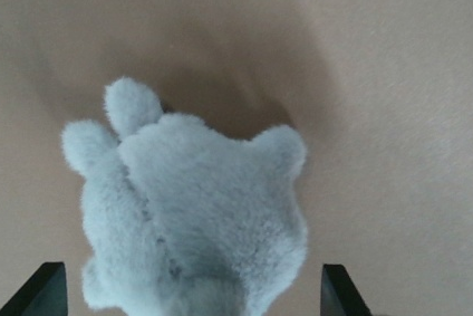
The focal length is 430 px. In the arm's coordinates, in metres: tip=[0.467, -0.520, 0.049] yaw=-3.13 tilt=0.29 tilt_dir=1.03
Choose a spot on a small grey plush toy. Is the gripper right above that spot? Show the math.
Small grey plush toy: pixel (189, 233)
Spot straight below the gripper: (193, 289)
Gap right in the image ≈ 0.003 m
Gap up in the image ≈ 0.034 m
Image right, in the arm's axes = (cos(yaw), sin(yaw)) = (cos(-3.13), sin(-3.13)) = (-1.000, -0.012)
Image up, in the arm's axes = (-sin(yaw), cos(yaw)) = (0.012, -1.000)
Move = gap right × image right + gap up × image up = 0.003 × (-1.000, -0.012) + 0.034 × (0.012, -1.000) = (-0.003, -0.034) m
Goal = tip + move = (0.467, -0.520) + (-0.003, -0.034) = (0.464, -0.554) m
Length of the move = √((-0.003)² + (-0.034)²) = 0.034 m
Lined up (within 0.02 m)? 0.034 ≥ 0.02, so no
